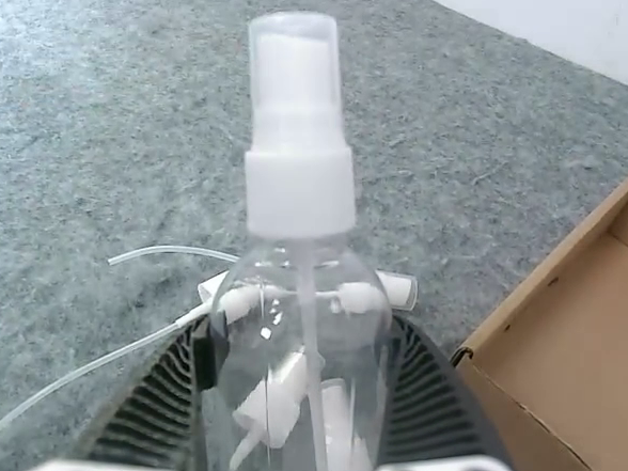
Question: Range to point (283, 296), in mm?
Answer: Approx. 100 millimetres.

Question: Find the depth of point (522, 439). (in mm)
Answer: Approx. 180 millimetres.

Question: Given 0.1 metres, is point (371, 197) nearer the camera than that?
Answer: No.

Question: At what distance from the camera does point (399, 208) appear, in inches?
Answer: Approx. 11.6 inches.

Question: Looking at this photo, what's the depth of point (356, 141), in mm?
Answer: Approx. 332 millimetres.

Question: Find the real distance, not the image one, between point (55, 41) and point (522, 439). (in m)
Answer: Approx. 0.428 metres.

